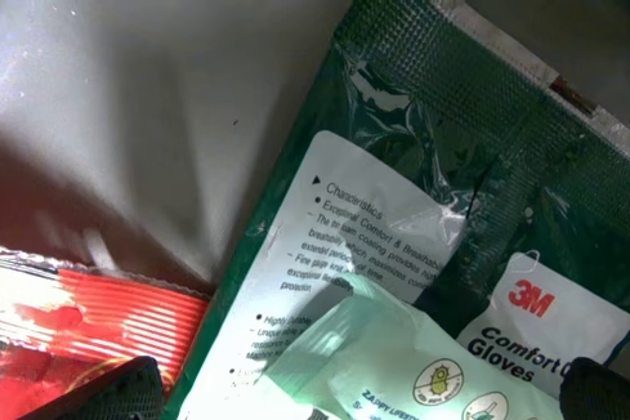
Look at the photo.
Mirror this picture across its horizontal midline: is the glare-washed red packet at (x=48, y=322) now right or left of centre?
Left
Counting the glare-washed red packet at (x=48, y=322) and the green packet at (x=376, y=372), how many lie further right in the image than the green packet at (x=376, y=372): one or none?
None
